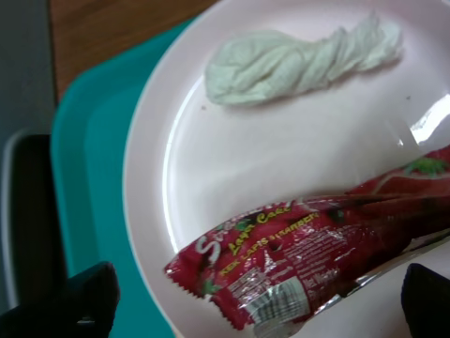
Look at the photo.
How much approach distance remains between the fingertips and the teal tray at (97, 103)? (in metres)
0.137m
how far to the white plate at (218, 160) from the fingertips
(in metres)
0.081m
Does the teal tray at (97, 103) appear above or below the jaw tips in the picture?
above
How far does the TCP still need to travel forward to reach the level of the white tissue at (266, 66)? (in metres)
0.075m
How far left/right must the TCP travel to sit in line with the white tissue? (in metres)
0.003m right
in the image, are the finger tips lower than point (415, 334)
no
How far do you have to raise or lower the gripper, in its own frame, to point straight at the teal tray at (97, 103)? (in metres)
0.024m up
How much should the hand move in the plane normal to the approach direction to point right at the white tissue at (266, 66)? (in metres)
0.003m right, 0.055m up
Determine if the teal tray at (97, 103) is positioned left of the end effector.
yes
